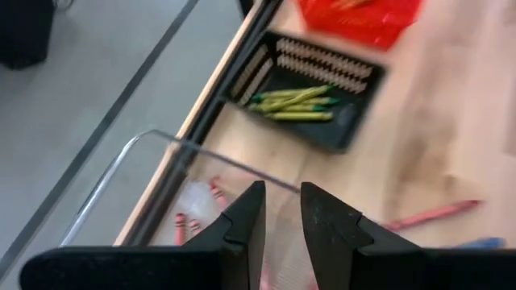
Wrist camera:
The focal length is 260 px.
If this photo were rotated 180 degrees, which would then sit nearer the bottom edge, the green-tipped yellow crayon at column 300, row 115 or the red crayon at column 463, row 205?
the green-tipped yellow crayon

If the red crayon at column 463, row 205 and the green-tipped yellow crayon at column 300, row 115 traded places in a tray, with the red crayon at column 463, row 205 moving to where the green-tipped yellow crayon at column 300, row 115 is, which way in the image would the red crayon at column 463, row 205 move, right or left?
left

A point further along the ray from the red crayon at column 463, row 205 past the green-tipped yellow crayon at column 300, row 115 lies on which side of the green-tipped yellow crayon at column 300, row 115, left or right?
left

